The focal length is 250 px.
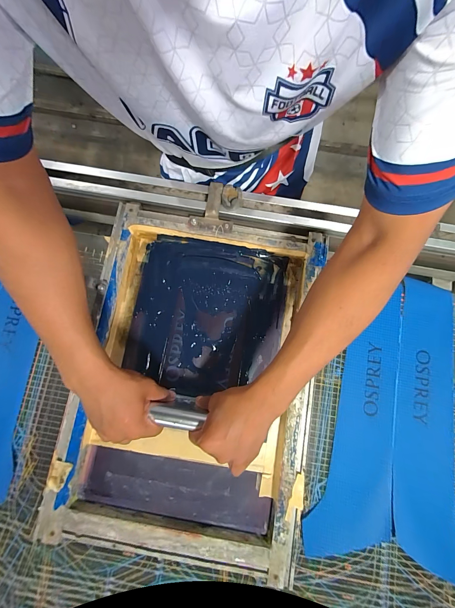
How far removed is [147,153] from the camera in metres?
1.244

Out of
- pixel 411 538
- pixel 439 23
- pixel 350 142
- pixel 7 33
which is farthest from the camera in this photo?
pixel 350 142

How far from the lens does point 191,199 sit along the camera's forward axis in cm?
48.3

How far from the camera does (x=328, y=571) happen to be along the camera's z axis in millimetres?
383

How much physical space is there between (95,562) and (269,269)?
1.801 feet

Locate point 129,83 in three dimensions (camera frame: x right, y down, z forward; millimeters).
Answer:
(-89, -201, 229)

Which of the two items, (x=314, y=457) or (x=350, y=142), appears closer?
(x=314, y=457)

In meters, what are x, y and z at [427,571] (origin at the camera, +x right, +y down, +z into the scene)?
(0.299, 0.399, 0.376)

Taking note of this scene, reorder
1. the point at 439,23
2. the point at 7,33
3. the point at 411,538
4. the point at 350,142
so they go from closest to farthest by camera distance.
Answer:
the point at 439,23, the point at 7,33, the point at 411,538, the point at 350,142

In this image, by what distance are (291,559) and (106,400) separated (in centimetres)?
35.9

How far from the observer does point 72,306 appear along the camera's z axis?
0.874 feet

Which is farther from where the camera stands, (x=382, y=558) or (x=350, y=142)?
(x=350, y=142)

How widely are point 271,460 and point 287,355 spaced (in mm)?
237

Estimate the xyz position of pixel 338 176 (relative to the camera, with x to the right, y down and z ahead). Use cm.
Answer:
(58.4, -66.9, 131.8)

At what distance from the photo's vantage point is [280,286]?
0.463m

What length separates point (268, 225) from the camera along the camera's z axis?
1.544 feet

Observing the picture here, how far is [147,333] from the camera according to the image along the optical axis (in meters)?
0.448

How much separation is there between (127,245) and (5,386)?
12.21 inches

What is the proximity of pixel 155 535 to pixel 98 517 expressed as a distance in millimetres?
89

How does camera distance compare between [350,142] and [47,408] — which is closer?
[47,408]

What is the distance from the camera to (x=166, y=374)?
0.435m

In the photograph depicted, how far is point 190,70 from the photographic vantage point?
0.642 ft

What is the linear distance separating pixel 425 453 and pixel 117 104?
66.2cm
